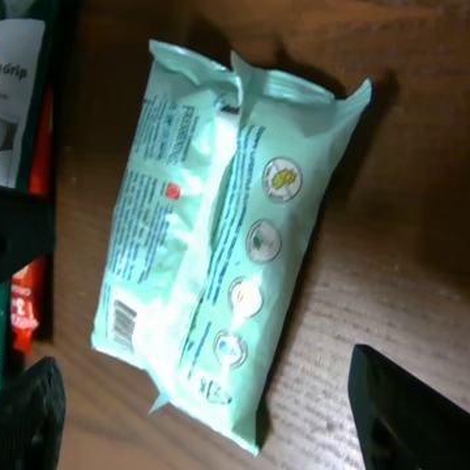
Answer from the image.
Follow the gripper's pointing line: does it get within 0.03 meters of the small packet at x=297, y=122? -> No.
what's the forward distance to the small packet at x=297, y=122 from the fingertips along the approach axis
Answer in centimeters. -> Around 5.3 centimeters.
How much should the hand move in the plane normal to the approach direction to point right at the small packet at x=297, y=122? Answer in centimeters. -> 2.9 centimeters to the right, 4.9 centimeters up.
